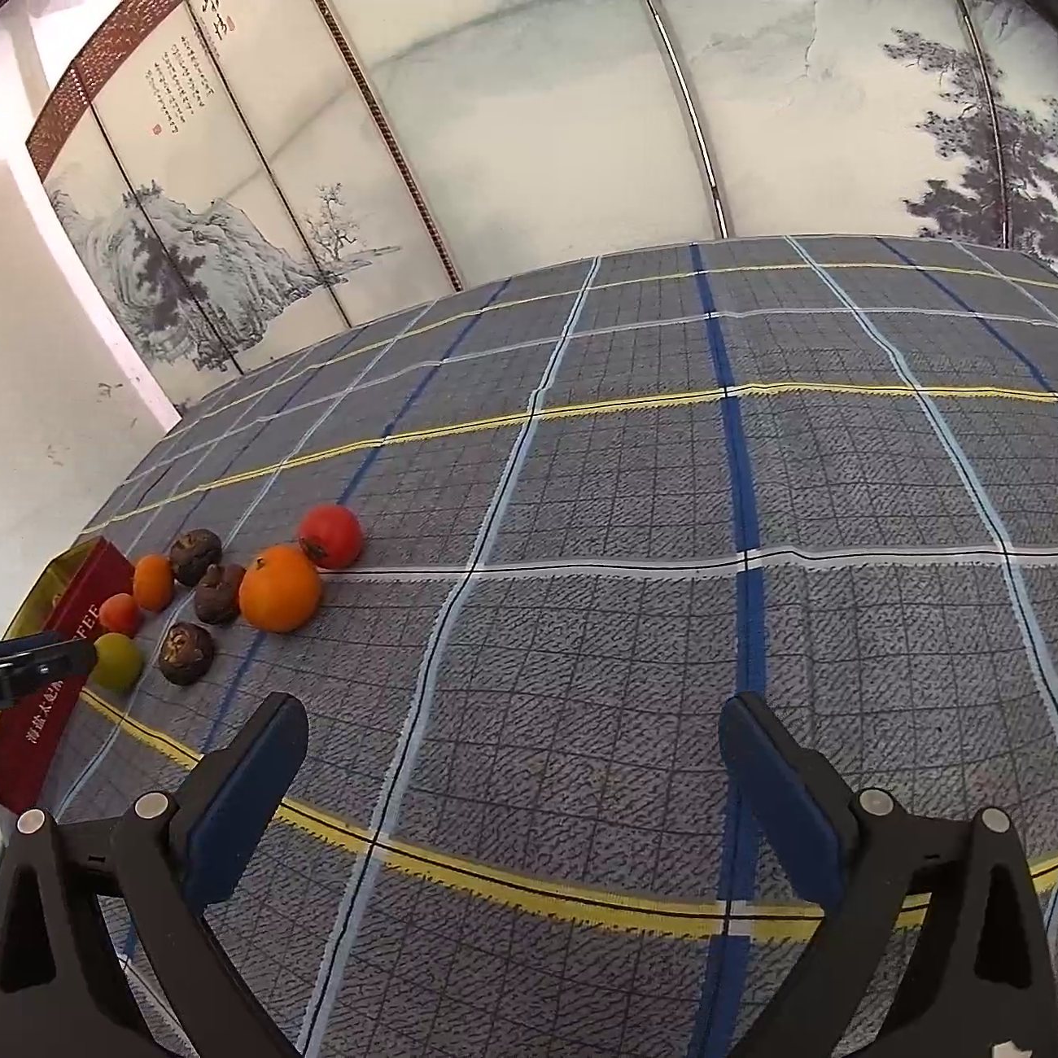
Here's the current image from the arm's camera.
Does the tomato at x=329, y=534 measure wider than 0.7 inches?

yep

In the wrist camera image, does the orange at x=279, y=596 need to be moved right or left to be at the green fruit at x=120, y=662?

left

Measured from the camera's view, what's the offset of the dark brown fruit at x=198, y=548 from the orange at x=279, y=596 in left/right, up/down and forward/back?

left: 4.0 inches / up: 0.9 inches / forward: 3.0 inches

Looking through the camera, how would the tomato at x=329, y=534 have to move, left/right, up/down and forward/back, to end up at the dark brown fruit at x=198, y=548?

left: 4.6 inches / down: 0.2 inches / forward: 2.3 inches

